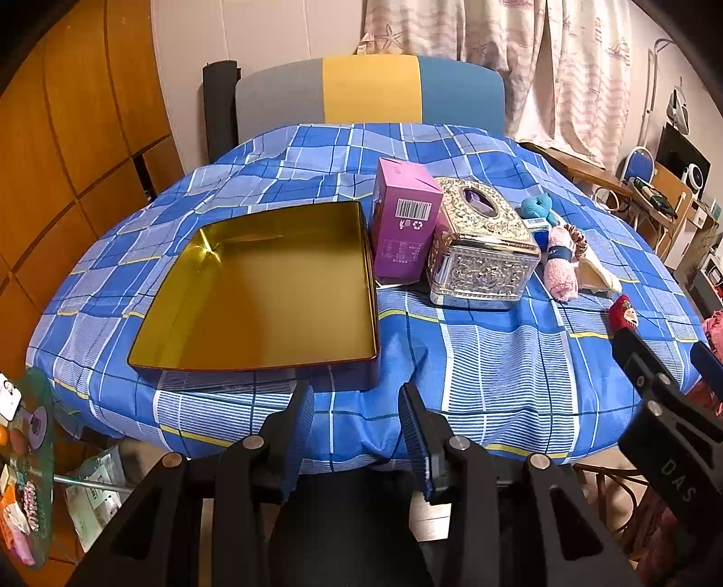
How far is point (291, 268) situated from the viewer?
1.246ft

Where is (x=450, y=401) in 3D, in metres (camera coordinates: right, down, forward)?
(0.086, 0.077, 0.232)

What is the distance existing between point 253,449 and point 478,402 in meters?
0.218

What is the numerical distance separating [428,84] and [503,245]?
99.2 cm

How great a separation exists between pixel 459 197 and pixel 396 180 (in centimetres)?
9.2

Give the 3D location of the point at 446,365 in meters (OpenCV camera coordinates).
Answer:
(0.085, 0.047, 0.248)

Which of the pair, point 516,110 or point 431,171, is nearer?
point 431,171

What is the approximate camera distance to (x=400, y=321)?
0.941 feet

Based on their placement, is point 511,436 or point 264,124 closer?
point 511,436

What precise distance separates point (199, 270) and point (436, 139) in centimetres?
82.3

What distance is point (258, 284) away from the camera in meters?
0.364

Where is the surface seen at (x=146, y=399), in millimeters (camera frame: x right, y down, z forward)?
(-255, 103, 257)

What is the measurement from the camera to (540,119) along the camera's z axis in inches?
34.17

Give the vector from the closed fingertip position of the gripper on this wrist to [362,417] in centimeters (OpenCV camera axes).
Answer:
(0.7, 5.9, 11.2)

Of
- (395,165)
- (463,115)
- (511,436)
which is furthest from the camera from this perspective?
(463,115)

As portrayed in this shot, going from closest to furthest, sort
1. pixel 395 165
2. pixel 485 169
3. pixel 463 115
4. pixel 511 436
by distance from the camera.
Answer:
pixel 511 436, pixel 395 165, pixel 485 169, pixel 463 115

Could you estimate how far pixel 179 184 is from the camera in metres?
0.704

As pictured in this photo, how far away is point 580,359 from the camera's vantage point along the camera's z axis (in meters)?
0.256

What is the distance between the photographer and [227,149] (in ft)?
3.322

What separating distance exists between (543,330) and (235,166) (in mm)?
895

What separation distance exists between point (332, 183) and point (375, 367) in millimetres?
470

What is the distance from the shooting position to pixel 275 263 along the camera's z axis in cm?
39.2

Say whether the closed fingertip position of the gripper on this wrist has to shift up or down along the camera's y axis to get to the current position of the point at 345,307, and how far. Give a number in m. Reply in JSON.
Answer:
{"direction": "up", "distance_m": 0.045}

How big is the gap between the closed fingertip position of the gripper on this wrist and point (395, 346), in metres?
0.148

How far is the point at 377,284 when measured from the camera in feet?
1.120

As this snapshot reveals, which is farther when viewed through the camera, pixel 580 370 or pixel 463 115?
pixel 463 115

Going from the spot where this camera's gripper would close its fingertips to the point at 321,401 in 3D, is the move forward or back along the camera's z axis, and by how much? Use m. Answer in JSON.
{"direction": "forward", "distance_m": 0.121}
